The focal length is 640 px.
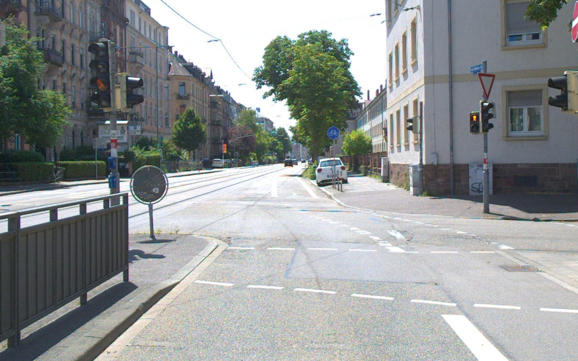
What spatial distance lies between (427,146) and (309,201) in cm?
475

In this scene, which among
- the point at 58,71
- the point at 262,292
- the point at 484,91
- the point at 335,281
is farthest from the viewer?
the point at 58,71

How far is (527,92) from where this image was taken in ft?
71.6

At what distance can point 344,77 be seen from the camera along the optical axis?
209 ft

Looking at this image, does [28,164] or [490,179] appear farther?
[28,164]

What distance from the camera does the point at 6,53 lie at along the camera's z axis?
127 feet

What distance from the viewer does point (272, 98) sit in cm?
6572

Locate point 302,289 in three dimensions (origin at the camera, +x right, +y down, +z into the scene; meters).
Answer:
(0.17, 1.24, 7.68)

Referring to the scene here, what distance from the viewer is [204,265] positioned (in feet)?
30.9

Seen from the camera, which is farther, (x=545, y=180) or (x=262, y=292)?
(x=545, y=180)

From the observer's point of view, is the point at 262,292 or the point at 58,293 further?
the point at 262,292

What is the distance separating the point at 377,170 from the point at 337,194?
14530 mm

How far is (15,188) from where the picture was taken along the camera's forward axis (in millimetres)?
35466

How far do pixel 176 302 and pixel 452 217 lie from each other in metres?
11.7

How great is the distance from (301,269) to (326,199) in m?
16.4

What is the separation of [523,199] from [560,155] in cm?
253

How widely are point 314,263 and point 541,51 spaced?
50.3ft

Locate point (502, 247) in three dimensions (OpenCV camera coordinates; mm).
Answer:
(3791, 1137, 11303)

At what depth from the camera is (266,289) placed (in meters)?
7.68

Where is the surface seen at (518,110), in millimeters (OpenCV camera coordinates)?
(8065, -2341, 22240)

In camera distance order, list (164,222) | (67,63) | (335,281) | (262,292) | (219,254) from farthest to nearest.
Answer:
(67,63) → (164,222) → (219,254) → (335,281) → (262,292)

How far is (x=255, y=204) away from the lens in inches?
860

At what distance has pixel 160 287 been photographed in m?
7.41
